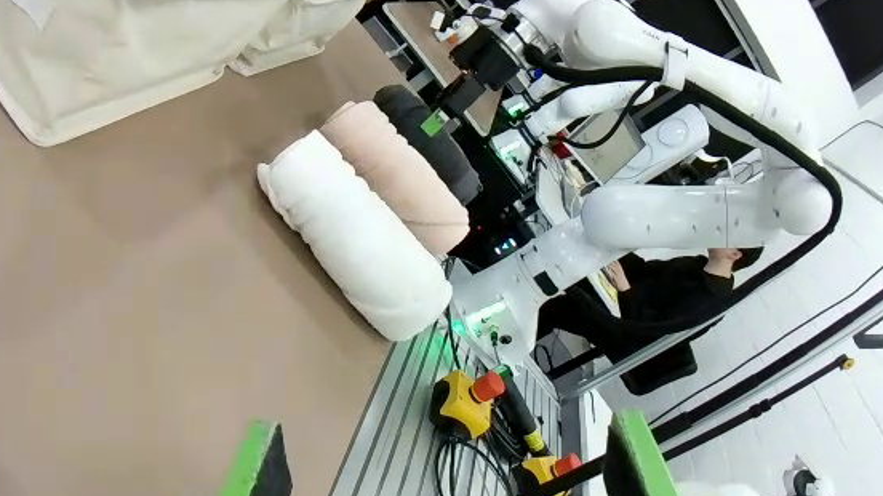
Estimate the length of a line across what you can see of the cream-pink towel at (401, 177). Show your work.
Real span: about 20.7 cm
Endpoints: (340, 110), (458, 240)
Span in pixels = sqrt((458 - 340)^2 + (240 - 110)^2) = 176 px
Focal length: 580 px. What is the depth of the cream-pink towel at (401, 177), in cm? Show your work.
Distance = focal length * real span / span in pixels = 580 * 20.7 / 176 = 68.2 cm
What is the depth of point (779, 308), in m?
3.162
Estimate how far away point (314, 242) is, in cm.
51.0
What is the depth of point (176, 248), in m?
0.390
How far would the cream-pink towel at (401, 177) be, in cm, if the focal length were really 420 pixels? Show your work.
Distance = focal length * real span / span in pixels = 420 * 20.7 / 176 = 49.4 cm
